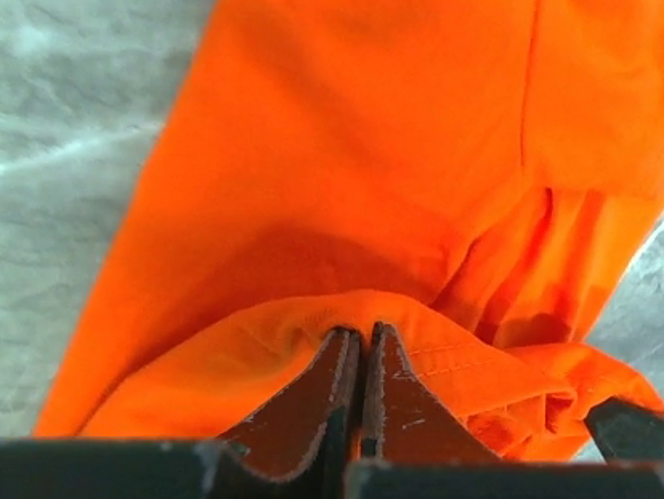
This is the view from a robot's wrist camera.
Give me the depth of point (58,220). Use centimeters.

17 centimeters

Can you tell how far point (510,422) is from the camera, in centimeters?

22 centimeters

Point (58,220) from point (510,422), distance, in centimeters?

16 centimeters

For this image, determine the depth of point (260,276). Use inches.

8 inches

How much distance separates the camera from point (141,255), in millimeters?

181 millimeters

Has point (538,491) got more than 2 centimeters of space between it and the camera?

Yes

